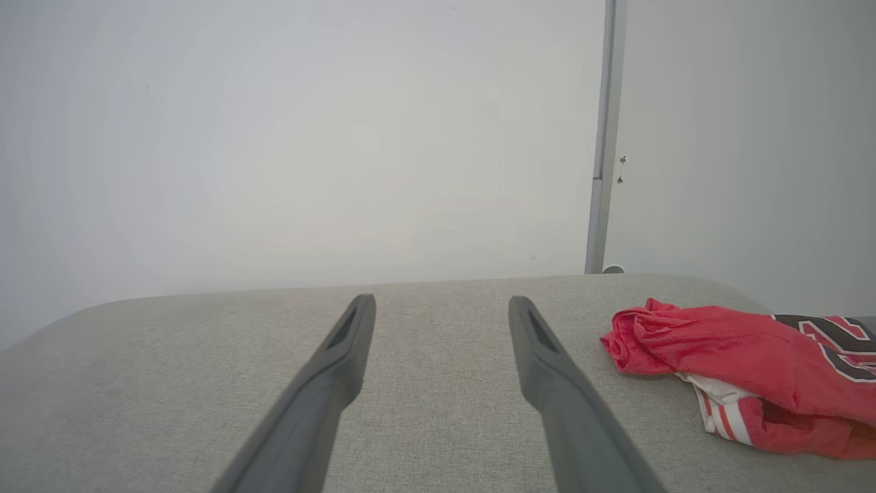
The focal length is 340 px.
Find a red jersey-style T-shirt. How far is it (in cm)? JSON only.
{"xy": [739, 356], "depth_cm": 23.9}
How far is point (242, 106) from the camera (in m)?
0.589
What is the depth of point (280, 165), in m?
0.629
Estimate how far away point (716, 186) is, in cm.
61.3
